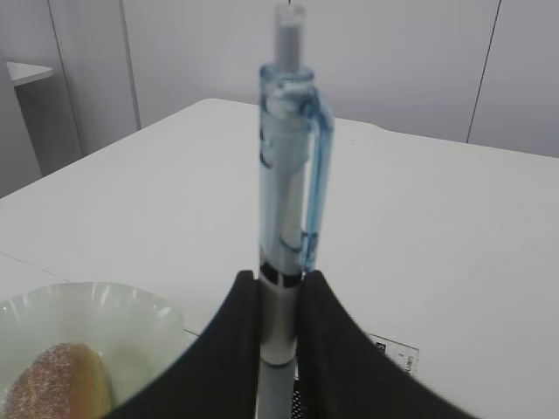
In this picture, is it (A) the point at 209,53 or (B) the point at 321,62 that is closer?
(B) the point at 321,62

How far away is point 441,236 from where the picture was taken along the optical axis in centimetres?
53.8

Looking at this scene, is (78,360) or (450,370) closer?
(78,360)

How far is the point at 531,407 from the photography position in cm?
33.4

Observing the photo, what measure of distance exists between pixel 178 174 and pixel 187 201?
93mm

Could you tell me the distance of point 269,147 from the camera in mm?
94

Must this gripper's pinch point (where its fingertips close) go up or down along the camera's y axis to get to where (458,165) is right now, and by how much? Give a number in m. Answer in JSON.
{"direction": "up", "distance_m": 0.071}

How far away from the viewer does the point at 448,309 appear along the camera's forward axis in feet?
1.406

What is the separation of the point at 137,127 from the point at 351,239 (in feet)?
3.104

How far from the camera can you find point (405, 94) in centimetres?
91.1

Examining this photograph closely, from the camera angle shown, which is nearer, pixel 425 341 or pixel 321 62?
pixel 425 341

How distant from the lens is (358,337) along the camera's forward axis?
84mm

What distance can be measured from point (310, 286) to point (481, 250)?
0.472m

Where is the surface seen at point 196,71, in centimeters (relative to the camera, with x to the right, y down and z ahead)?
(-21.4, -31.0, 109.5)

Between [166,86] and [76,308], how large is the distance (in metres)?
0.881

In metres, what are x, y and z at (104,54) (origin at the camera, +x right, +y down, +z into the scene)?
(-0.512, -0.402, 1.253)

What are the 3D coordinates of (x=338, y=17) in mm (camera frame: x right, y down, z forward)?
(119, -367, 898)

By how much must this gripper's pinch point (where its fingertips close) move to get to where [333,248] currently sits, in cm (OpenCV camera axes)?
(6.4, 4.2, 39.9)

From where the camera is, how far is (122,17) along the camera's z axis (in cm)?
111.9

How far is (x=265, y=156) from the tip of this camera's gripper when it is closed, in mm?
42

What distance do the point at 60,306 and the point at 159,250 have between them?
152 mm

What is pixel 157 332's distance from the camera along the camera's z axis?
36.3 centimetres

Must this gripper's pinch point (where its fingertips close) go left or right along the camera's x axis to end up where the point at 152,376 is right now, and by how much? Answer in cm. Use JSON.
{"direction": "left", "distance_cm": 10.3}

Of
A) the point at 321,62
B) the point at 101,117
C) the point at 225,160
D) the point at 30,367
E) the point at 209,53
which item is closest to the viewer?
the point at 30,367

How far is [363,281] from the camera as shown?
46.7cm

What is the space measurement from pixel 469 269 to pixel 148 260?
36.6cm

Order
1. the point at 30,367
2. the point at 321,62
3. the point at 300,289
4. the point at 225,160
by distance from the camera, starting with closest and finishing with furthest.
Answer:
the point at 300,289, the point at 30,367, the point at 225,160, the point at 321,62
